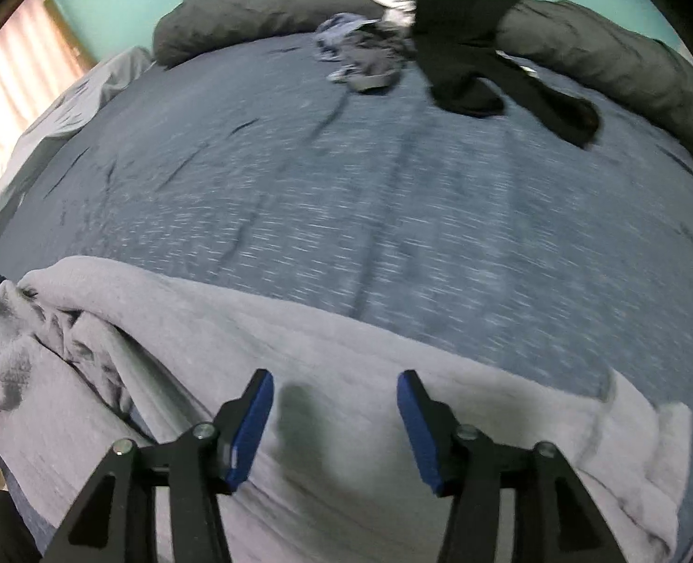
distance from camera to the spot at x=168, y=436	12.4 cm
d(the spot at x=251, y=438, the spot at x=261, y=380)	3.0 cm
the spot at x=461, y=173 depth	23.0 cm
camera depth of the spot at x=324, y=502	11.7 cm
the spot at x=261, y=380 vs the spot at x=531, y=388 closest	the spot at x=261, y=380
